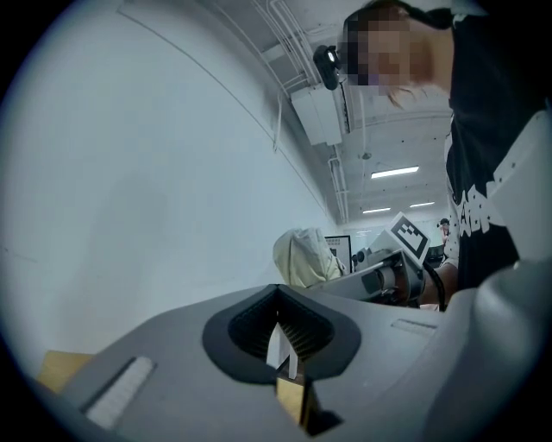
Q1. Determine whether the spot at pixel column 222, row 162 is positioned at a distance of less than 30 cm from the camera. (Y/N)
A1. N

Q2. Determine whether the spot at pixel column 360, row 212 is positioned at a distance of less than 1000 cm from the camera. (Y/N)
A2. Y

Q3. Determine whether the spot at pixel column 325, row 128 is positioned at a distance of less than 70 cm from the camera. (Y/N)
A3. N

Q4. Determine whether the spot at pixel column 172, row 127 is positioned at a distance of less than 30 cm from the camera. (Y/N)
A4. N

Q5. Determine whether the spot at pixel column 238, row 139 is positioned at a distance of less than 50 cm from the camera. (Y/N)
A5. N

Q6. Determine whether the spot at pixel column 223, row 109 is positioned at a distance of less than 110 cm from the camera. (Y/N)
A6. Y

